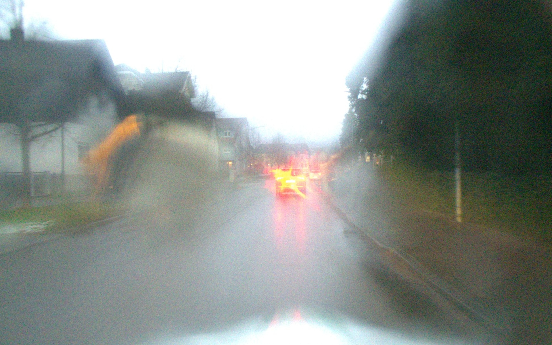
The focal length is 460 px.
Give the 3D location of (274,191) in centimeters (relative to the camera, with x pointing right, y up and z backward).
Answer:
(-34, -121, -2659)

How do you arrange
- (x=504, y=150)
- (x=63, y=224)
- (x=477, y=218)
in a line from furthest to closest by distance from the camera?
(x=63, y=224)
(x=477, y=218)
(x=504, y=150)

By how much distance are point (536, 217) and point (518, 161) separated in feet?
3.41

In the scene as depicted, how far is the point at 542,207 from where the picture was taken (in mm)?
8140

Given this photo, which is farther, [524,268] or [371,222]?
[371,222]

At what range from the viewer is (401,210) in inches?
626

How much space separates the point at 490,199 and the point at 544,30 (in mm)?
4838

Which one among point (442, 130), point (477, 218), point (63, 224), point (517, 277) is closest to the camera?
point (517, 277)

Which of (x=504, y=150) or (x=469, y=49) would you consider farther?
(x=504, y=150)

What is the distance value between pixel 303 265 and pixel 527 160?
4.57m

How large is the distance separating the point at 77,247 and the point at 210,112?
24.0m

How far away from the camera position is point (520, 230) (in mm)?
8913

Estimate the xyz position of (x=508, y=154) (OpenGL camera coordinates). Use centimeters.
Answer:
(446, 29, -910)

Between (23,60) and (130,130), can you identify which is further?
(130,130)

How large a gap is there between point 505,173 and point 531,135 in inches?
57.8

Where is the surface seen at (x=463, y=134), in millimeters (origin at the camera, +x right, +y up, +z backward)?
(5426, 983, -13754)

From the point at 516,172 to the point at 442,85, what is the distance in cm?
216

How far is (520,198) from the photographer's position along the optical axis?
888 cm

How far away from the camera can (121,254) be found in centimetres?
813

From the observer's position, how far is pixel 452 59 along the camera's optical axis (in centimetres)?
803

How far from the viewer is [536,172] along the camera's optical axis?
843 centimetres

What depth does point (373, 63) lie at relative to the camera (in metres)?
15.9

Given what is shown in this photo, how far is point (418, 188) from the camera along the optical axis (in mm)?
15671
